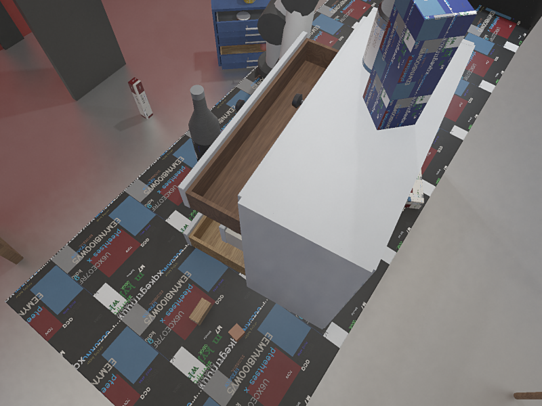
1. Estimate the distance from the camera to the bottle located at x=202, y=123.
It's roughly 88.2 centimeters from the lens.
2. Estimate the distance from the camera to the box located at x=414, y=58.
The box located at x=414, y=58 sits about 47.8 centimeters away.
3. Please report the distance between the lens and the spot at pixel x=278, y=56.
That's 118.4 centimeters.
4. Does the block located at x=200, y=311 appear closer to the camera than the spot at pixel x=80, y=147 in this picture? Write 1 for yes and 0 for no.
1
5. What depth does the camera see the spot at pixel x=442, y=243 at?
It's 201.8 centimeters away.
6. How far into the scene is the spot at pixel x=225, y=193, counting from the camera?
Around 73.3 centimeters.
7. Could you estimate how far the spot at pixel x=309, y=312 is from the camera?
Close to 81.1 centimeters.
